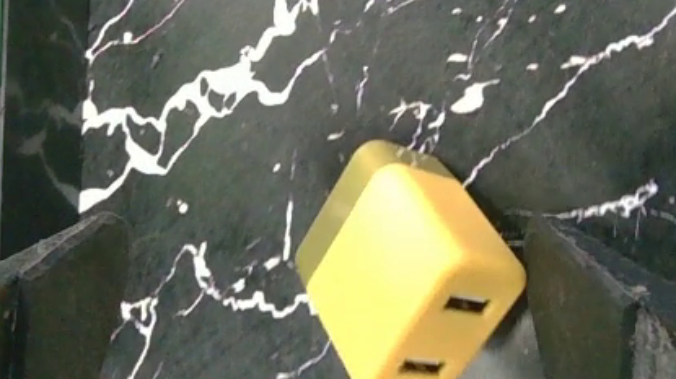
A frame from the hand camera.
With the gripper opened to 100 mm, will the yellow plug at (412, 277) fit between the fingers?
yes
Depth reading at the yellow plug at (412, 277), in mm? Digits only.
151
